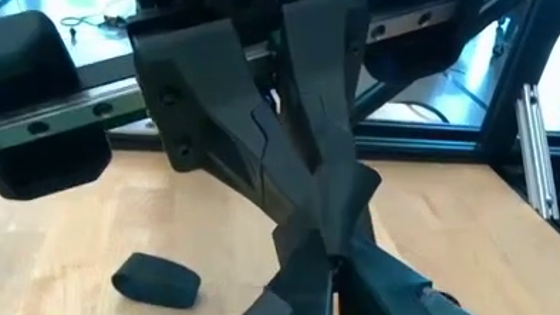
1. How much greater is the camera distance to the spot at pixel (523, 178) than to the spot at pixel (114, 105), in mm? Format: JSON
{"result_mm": 365}
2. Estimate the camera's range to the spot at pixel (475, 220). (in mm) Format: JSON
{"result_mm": 445}
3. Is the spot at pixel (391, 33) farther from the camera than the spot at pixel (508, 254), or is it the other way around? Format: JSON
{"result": "spot at pixel (508, 254)"}
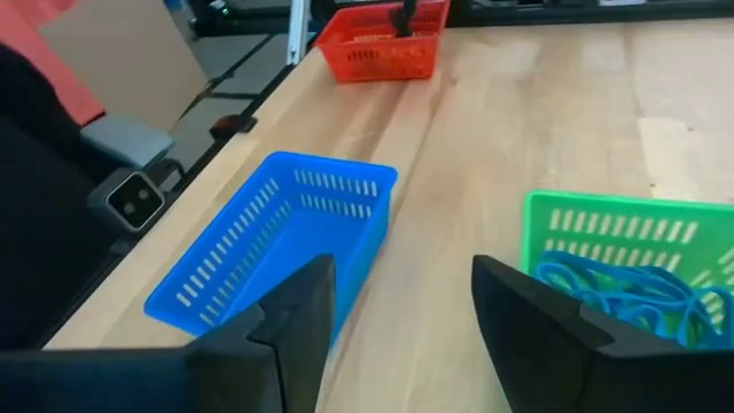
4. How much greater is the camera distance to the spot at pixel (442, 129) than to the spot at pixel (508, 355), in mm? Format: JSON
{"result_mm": 300}
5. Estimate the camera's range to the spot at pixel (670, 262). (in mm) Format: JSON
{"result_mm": 224}
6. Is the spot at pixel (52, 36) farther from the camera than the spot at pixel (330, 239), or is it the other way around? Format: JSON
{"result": "spot at pixel (52, 36)"}
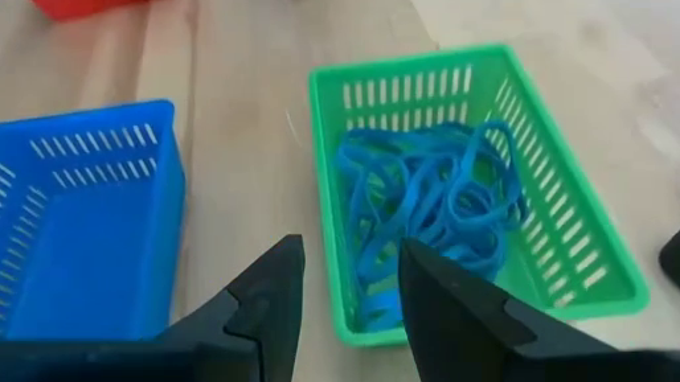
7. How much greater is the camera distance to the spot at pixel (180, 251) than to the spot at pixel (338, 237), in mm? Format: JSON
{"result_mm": 57}
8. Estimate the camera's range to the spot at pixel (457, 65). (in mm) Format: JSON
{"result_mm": 242}
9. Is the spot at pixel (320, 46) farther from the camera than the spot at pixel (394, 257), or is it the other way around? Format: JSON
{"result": "spot at pixel (320, 46)"}
